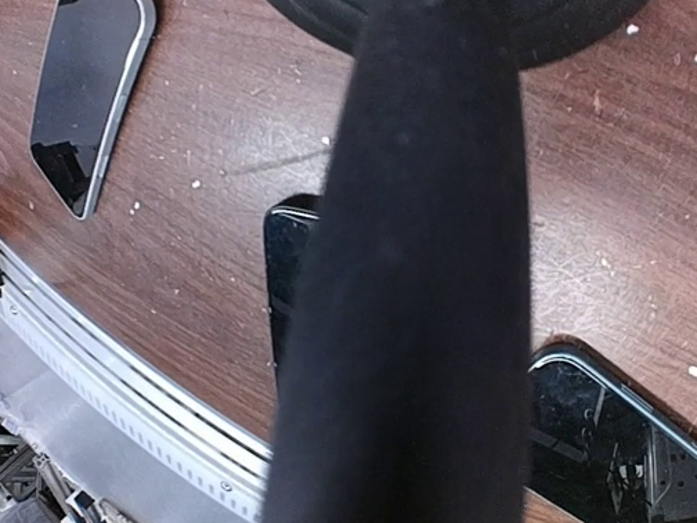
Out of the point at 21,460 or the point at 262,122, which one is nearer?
the point at 262,122

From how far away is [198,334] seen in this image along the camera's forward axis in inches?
10.06

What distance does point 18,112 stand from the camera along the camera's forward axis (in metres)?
0.253

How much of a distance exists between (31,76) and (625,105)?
0.309m

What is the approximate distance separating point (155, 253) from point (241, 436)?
0.431ft

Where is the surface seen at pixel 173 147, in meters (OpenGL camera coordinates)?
(-0.080, 0.051, -0.201)

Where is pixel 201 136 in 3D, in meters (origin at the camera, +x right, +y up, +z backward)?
(-0.064, 0.053, -0.191)

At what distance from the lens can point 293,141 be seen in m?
0.171

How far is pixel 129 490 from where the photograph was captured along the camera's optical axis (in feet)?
1.566

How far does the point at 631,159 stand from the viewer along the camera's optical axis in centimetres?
12.1

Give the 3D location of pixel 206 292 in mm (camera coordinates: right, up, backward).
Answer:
(-73, -16, -234)

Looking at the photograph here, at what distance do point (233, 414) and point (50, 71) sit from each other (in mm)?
230

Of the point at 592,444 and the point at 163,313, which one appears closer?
the point at 592,444

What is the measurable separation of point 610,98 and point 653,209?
0.038 m

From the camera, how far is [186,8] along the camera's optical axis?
16.5 centimetres

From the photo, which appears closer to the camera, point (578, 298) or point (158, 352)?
point (578, 298)

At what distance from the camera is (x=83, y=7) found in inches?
6.98

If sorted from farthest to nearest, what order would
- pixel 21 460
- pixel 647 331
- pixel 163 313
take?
pixel 21 460, pixel 163 313, pixel 647 331

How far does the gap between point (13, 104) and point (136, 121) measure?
14.2 cm

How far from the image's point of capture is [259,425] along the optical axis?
273 mm

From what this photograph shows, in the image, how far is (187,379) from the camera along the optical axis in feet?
0.940

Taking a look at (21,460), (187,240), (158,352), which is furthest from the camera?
(21,460)

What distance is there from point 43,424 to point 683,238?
0.727 meters
